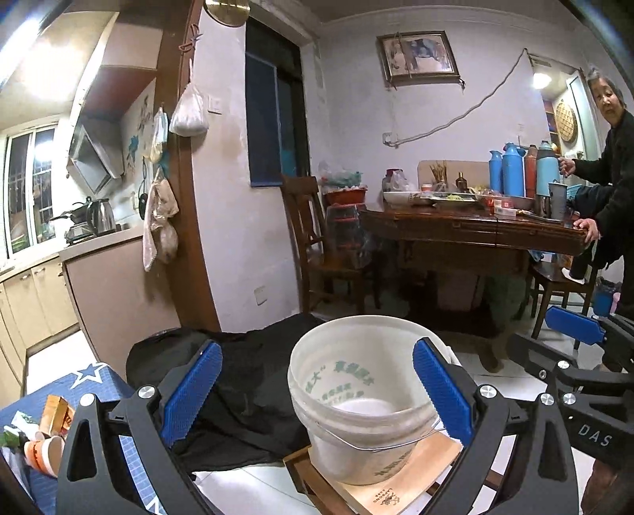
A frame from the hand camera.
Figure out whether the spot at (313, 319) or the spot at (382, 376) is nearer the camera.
spot at (382, 376)

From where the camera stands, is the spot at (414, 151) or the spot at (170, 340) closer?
spot at (170, 340)

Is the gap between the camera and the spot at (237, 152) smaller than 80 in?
yes

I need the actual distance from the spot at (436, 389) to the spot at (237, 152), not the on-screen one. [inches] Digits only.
47.0

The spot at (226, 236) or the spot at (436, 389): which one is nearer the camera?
spot at (436, 389)

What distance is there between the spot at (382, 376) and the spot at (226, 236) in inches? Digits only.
33.8

